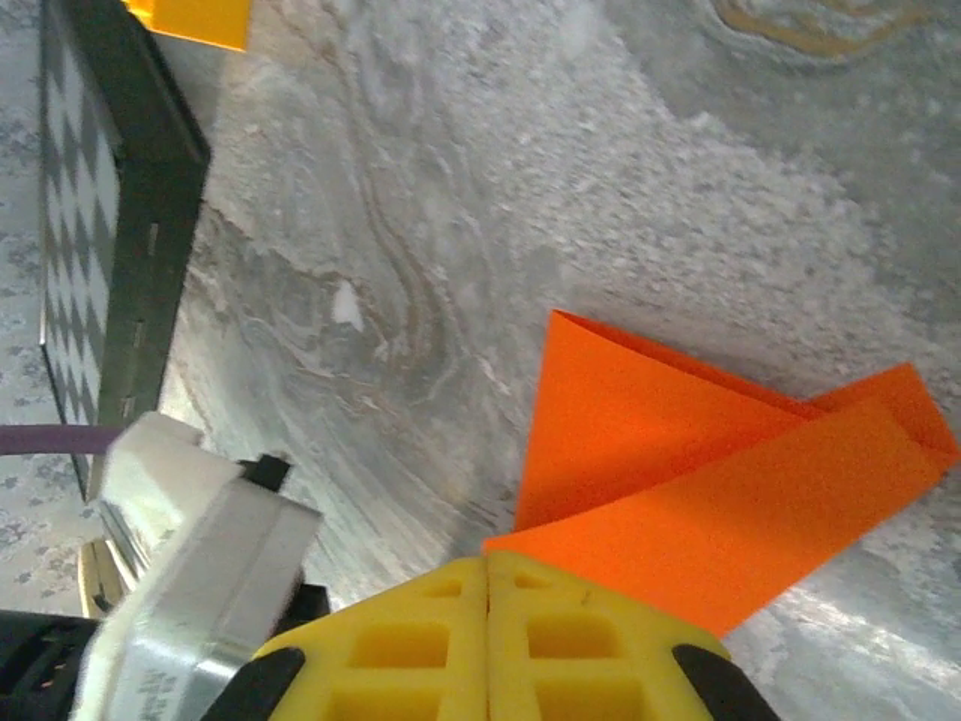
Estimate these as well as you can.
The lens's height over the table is 11.6 centimeters.
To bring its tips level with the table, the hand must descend 5.6 centimeters.
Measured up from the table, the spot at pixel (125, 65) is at 2.2 centimeters.
